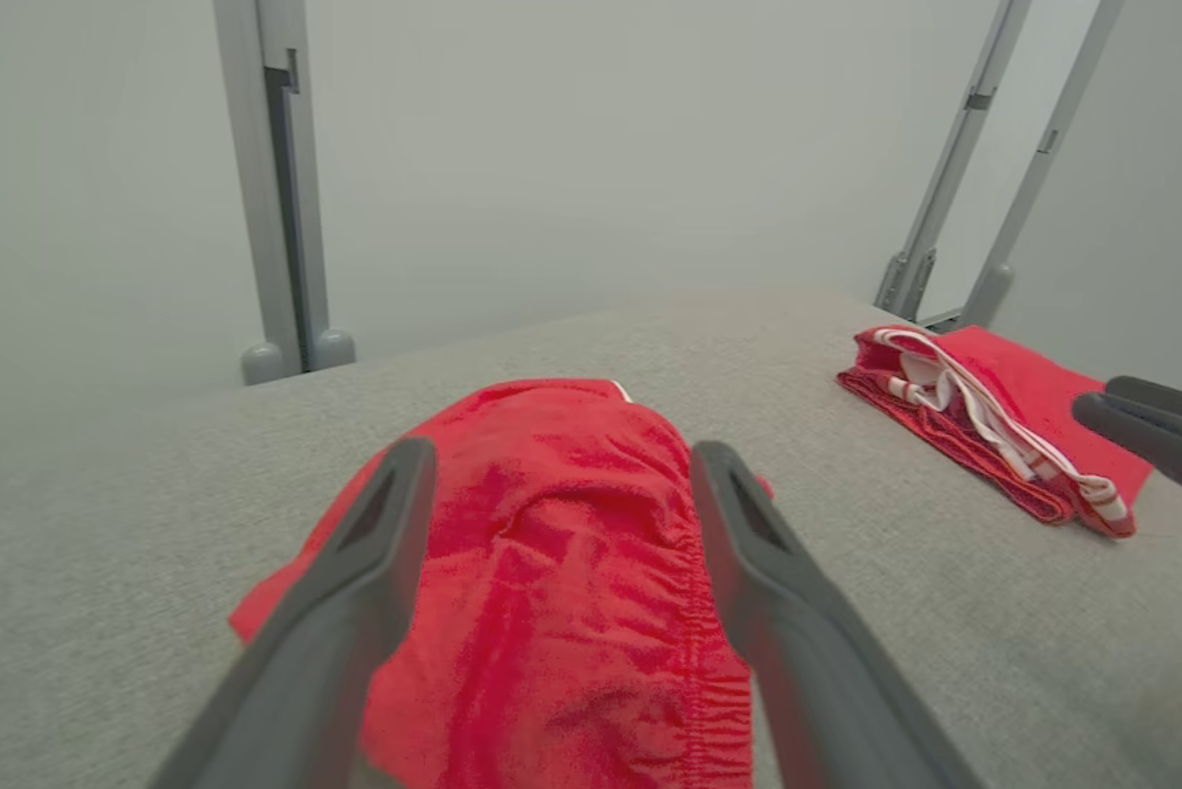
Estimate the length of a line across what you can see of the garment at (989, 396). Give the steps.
Real span ≈ 16.3 cm
Endpoints: (887, 327), (1134, 495)
Span in pixels = √((1134 − 887)² + (495 − 327)²) = 299 px
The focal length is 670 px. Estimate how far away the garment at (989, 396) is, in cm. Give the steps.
Distance = focal length × real span / span in pixels = 670 × 16.3 / 299 = 36.5 cm
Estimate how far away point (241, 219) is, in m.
0.575
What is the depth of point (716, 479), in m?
0.096
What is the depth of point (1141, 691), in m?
0.262
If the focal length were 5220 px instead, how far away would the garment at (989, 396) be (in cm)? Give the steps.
Distance = focal length × real span / span in pixels = 5220 × 16.3 / 299 = 284.6 cm
